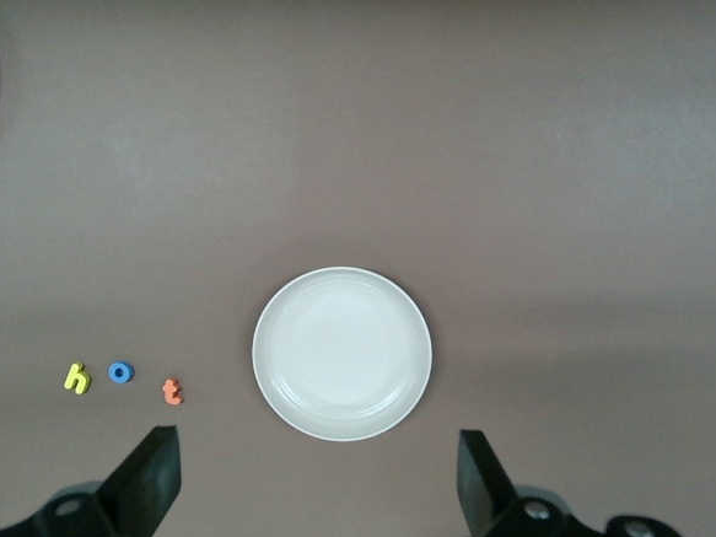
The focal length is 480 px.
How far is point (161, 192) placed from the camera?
0.533 meters

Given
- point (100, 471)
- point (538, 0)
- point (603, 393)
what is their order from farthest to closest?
point (100, 471) → point (603, 393) → point (538, 0)

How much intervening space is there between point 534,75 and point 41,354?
649 mm

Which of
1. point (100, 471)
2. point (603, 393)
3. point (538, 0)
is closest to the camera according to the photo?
point (538, 0)

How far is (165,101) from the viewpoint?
521mm

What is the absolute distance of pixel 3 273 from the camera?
552 mm

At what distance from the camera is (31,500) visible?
58.6 cm

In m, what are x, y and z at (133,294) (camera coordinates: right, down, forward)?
(-0.262, 0.030, 0.549)

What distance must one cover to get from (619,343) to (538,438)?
0.142 m

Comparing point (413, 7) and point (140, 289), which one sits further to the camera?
point (140, 289)

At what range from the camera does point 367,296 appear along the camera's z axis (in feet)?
1.753

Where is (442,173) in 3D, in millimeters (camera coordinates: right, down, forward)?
(92, -103, 519)

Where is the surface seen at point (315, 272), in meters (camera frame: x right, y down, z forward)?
(-0.046, 0.004, 0.514)

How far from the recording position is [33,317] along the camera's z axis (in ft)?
1.827

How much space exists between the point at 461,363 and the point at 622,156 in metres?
0.284

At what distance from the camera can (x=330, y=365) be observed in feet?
1.793

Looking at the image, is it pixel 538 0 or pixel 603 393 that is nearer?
pixel 538 0

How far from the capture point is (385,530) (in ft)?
1.872

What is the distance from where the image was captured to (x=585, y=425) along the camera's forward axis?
545 millimetres

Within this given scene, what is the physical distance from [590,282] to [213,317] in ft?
1.402

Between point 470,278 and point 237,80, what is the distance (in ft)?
1.103
